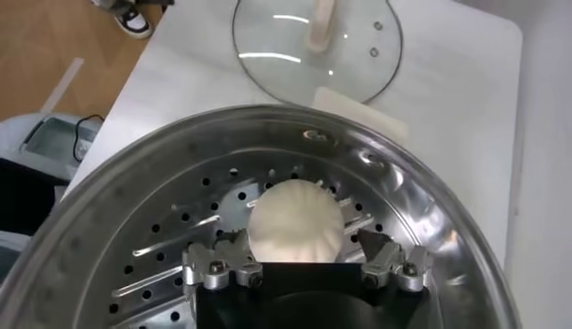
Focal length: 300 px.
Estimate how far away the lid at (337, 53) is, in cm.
49.7
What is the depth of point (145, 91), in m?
0.43
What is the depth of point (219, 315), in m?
0.12
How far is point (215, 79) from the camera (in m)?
0.45
